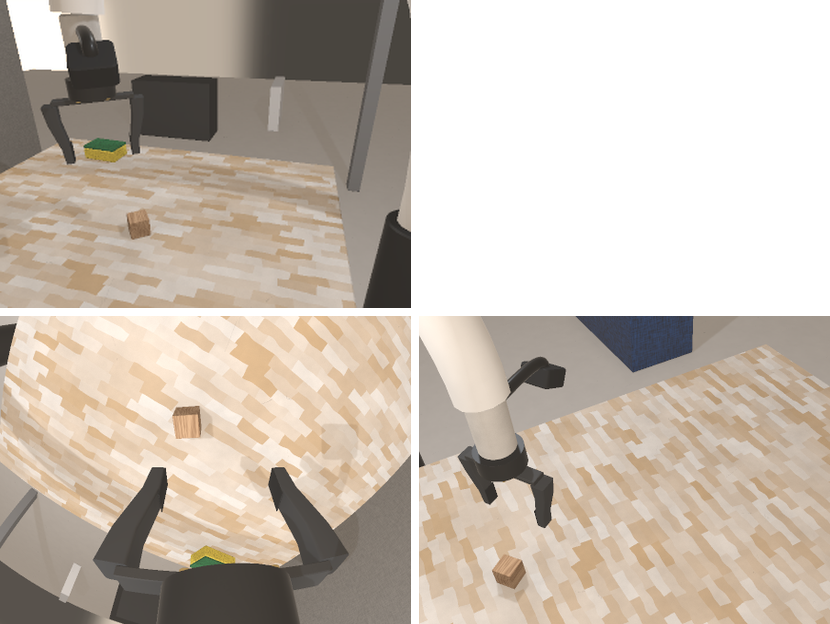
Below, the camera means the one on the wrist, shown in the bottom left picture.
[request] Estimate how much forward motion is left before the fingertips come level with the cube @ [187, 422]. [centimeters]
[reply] 11.6cm.
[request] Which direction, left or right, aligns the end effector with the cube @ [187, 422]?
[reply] Left.
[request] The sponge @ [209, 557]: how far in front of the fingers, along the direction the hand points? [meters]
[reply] 0.110m.
